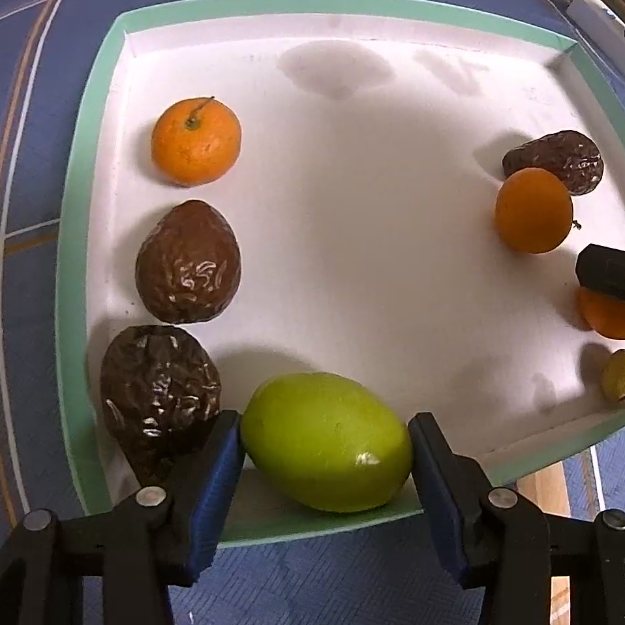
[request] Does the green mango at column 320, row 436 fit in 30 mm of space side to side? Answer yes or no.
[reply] no
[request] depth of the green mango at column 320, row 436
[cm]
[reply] 9.6
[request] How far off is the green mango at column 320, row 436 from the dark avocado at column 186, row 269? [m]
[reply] 0.060
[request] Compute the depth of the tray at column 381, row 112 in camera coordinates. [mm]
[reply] 170
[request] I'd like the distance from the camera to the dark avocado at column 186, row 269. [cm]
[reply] 11.0
